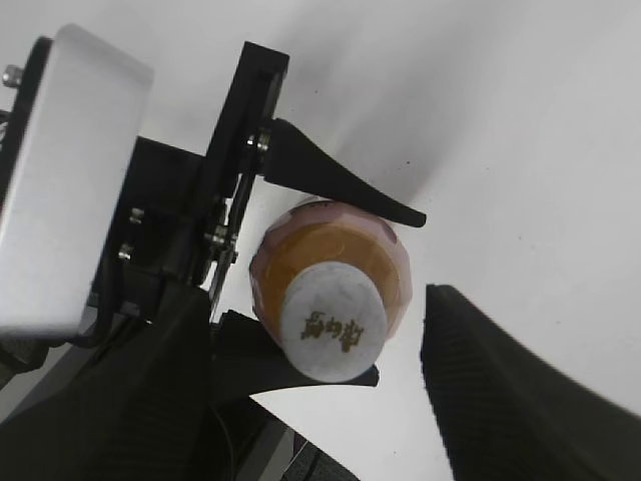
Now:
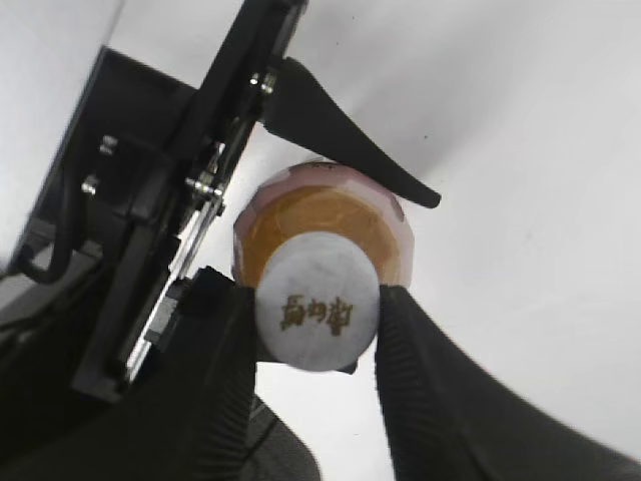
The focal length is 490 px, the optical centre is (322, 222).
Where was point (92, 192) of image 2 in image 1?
[128, 258]
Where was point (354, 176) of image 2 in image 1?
[347, 210]
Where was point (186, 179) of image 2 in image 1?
[204, 235]
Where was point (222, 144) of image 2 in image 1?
[230, 199]
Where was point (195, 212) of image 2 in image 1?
[213, 263]
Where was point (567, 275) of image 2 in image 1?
[561, 270]
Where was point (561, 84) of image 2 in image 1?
[524, 97]
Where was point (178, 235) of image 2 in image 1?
[201, 285]
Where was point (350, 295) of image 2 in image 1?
[358, 312]
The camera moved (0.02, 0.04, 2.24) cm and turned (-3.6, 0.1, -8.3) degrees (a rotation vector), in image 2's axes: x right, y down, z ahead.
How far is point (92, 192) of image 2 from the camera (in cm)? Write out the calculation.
Match in image 1: (128, 258)
Lens distortion: small
Without the rotation = (128, 258) rotated by (3.6, -0.1, 8.3) degrees = (126, 199)
Shift in x = 126 - 92 = 34 px
Pixels from centre = 126 - 322 = -196 px
Depth = (focal length × move right - pixels from centre × move ahead) / shift = (490 × 0.02 - (-196) × 2.24) / 34 = (9.8 - (-439.04)) / 34 = 448.84 / 34 = 13.2 cm
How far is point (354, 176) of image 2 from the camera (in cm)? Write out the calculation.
Match in image 1: (347, 210)
Lens distortion: small
Without the rotation = (347, 210) rotated by (3.6, -0.1, 8.3) degrees = (350, 183)
Shift in y = 183 - 176 = 7 px, too small to triangulate
Depth by eye ≈ 16.6 cm
